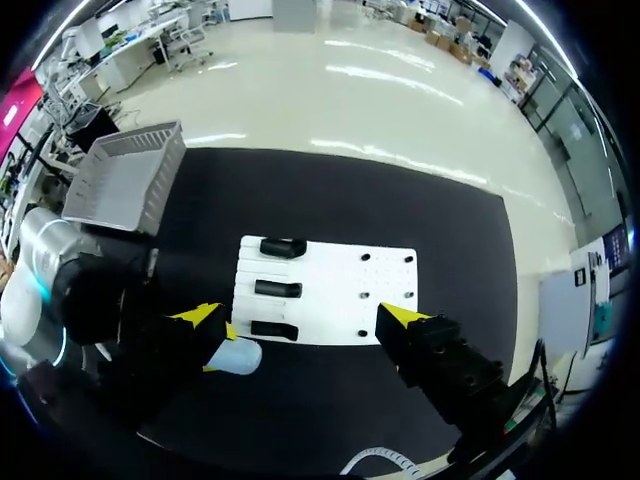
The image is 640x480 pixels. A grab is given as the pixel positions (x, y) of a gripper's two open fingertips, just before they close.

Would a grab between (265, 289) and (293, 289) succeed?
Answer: No

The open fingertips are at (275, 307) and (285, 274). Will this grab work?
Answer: Yes

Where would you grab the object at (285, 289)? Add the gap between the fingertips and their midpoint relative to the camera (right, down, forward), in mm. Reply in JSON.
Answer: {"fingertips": [[278, 303], [280, 276]], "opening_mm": 41, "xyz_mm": [-41, 82, 298]}

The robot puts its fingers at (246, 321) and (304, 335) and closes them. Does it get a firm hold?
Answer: Yes

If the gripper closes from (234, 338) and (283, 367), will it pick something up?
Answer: No

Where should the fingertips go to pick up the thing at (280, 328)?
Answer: [[274, 342], [276, 314]]

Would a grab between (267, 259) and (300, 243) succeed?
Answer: No

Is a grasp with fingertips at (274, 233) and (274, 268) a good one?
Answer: Yes

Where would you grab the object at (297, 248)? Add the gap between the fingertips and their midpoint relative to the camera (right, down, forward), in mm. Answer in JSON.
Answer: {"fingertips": [[282, 265], [285, 237]], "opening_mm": 45, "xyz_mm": [-36, 27, 318]}

